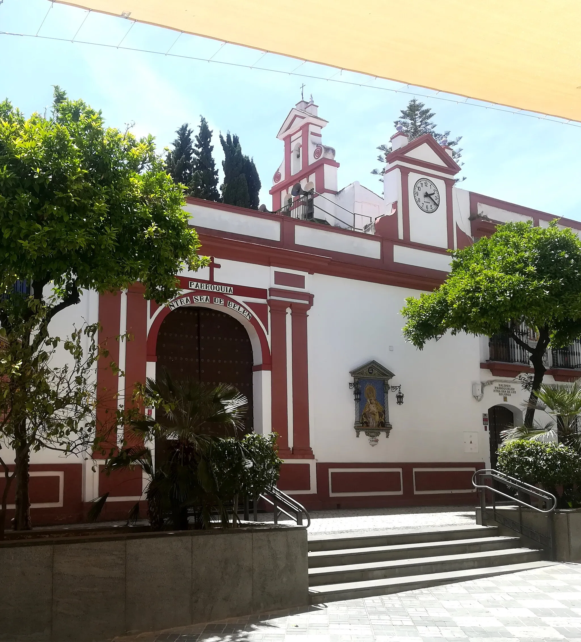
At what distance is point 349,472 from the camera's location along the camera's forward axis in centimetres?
1467

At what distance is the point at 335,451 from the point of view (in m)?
14.6

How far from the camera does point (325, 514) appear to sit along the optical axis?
43.1 ft

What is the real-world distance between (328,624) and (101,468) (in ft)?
18.4

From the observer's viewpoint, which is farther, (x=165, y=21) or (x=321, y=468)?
(x=321, y=468)

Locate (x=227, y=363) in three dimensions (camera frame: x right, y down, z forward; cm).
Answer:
(-123, 83, 1421)

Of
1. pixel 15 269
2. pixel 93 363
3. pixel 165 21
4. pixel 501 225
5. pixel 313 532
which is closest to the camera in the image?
pixel 165 21

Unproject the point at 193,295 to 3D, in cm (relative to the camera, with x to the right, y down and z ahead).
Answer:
(-178, -47, 1346)

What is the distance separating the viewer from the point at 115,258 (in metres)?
8.20

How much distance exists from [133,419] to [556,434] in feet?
25.5

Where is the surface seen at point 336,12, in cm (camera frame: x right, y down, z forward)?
(39, -262, 622)

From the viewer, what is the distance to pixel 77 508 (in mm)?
11688

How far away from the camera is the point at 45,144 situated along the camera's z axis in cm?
789

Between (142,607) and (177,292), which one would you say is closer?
(142,607)

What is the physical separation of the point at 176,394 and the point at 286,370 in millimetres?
5799

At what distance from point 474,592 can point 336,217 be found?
40.5 feet

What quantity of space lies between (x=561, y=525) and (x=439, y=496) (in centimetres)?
526

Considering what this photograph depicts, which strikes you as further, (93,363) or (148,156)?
(93,363)

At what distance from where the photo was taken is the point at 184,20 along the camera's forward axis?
20.6ft

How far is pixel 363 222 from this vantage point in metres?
22.3

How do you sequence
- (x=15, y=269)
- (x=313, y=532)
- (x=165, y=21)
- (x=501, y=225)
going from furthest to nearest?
1. (x=501, y=225)
2. (x=313, y=532)
3. (x=15, y=269)
4. (x=165, y=21)

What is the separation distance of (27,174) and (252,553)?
472cm

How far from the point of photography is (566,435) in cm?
1202
